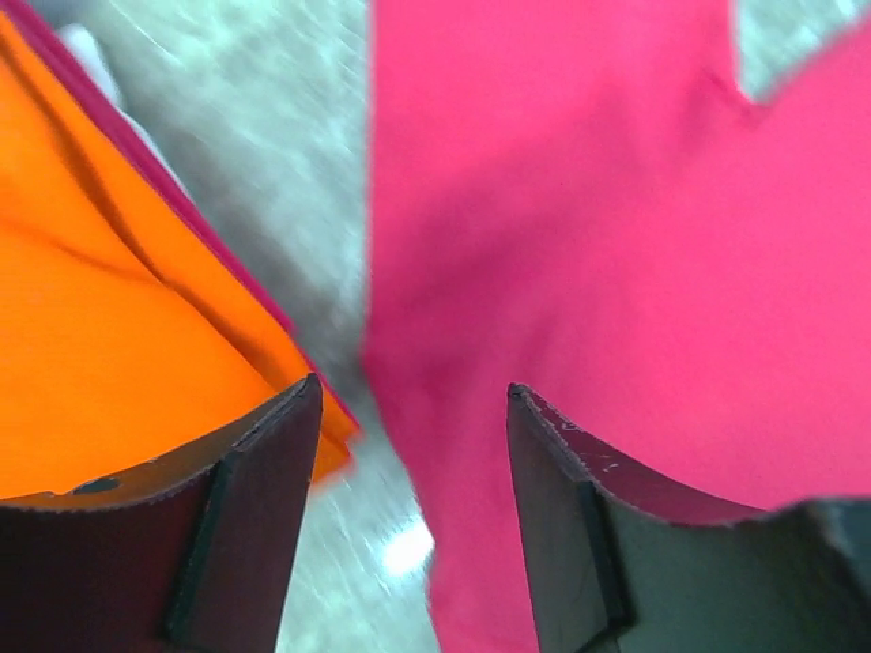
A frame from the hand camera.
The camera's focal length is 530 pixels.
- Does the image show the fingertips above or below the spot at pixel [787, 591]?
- above
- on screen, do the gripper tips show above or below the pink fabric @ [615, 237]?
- below
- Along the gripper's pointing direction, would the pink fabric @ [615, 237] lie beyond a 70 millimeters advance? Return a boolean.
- true
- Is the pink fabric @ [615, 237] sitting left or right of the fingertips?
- right
